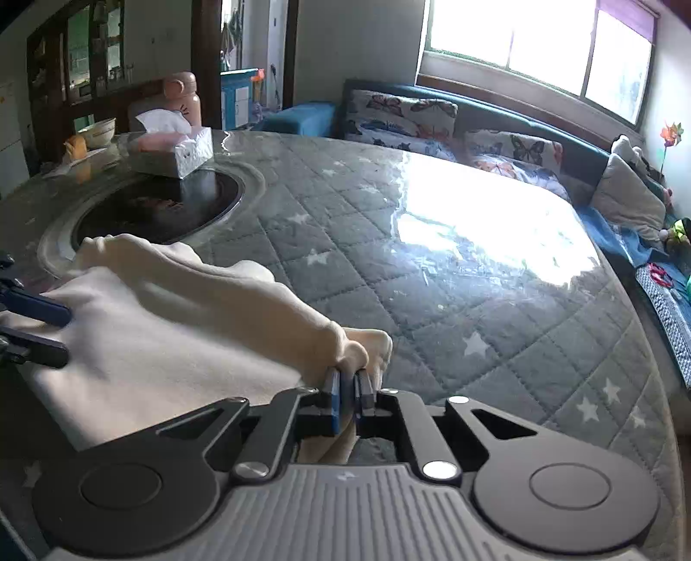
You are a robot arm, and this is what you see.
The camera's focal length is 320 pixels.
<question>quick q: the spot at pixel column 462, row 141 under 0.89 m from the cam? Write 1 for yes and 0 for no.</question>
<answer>0</answer>
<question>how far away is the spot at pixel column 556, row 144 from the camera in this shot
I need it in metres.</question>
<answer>~1.40 m</answer>
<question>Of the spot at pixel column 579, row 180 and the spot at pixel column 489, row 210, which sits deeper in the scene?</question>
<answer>the spot at pixel column 579, row 180</answer>
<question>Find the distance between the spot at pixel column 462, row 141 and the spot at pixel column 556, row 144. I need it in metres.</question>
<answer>~0.58 m</answer>
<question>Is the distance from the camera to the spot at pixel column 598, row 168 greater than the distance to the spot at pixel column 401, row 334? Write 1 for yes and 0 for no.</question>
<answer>1</answer>
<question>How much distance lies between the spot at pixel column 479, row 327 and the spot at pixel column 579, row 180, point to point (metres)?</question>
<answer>~1.90 m</answer>
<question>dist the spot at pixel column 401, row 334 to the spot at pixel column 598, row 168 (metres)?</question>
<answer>~2.04 m</answer>
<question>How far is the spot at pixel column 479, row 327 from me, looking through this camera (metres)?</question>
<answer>~0.26 m</answer>
